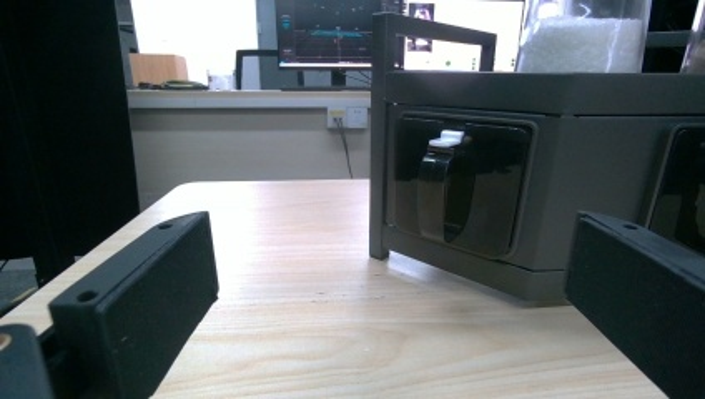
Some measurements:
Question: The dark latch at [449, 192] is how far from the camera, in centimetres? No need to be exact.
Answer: 19 centimetres

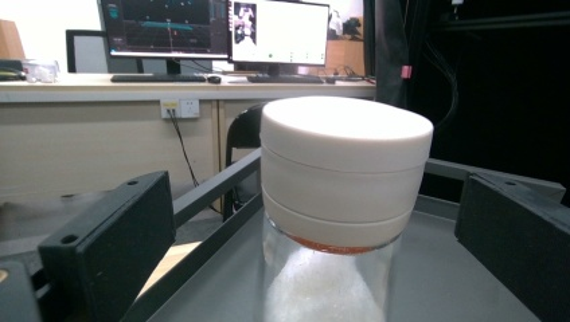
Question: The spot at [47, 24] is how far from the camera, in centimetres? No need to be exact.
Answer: 281 centimetres

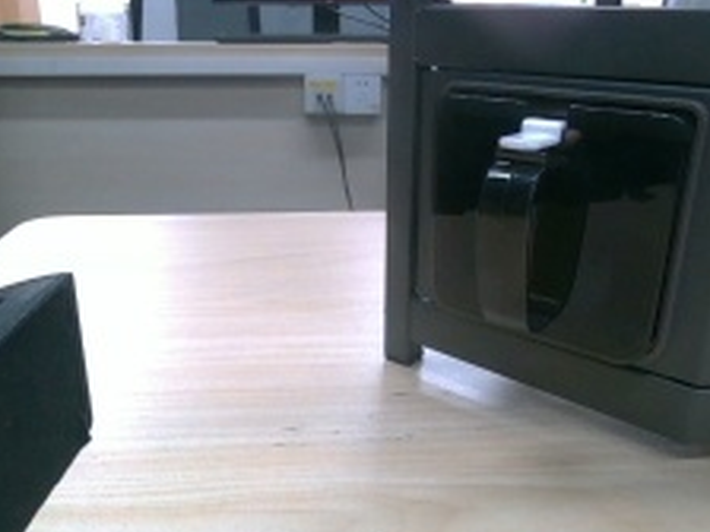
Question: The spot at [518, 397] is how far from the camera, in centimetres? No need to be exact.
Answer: 24 centimetres

